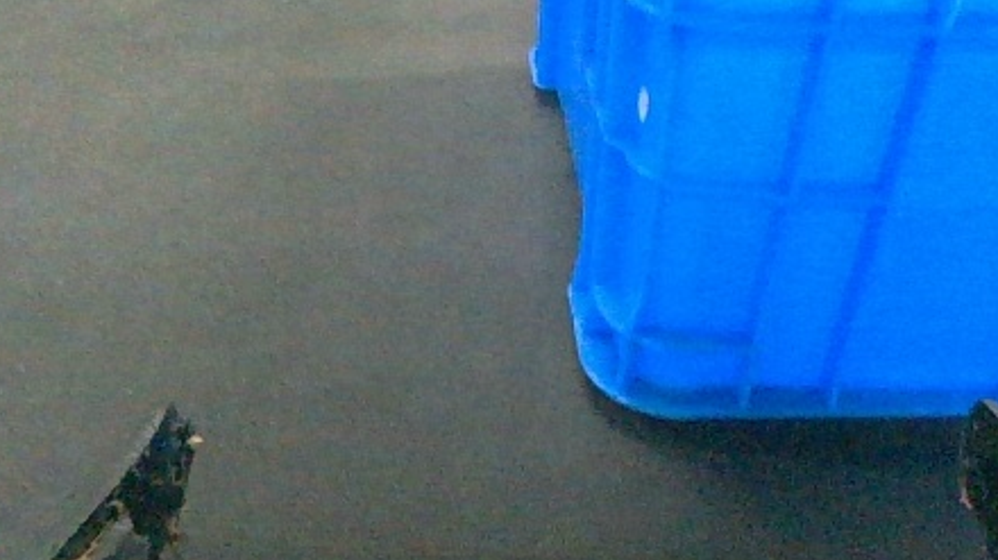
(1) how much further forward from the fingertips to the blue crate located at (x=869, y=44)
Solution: ~15.5 centimeters.
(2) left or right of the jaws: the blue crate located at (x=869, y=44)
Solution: Right.
